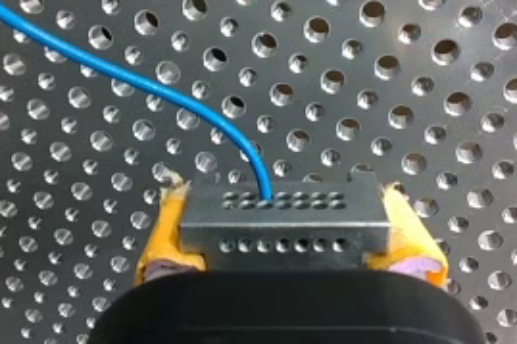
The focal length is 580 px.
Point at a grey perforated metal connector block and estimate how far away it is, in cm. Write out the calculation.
Pixel: (312, 229)
Edge pixels: (180, 231), (387, 218)
Size in pixels = √((387 − 180)² + (231 − 218)²) = 207 px
Physical size ≈ 3.9 cm
Depth = focal length × physical size / size in pixels = 580 × 3.9 / 207 = 10.9 cm
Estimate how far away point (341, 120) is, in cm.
21.8
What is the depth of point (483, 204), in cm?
22.5
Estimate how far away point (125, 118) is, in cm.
23.3
